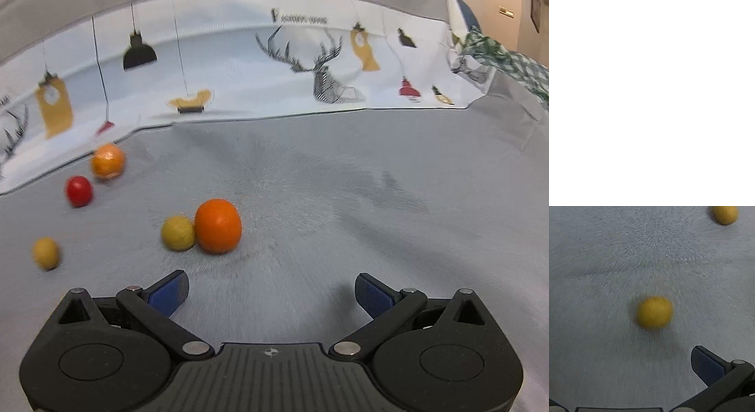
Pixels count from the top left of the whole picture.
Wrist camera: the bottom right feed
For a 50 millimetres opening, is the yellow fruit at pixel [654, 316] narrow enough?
Yes.
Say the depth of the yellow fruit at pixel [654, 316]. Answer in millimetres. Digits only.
163
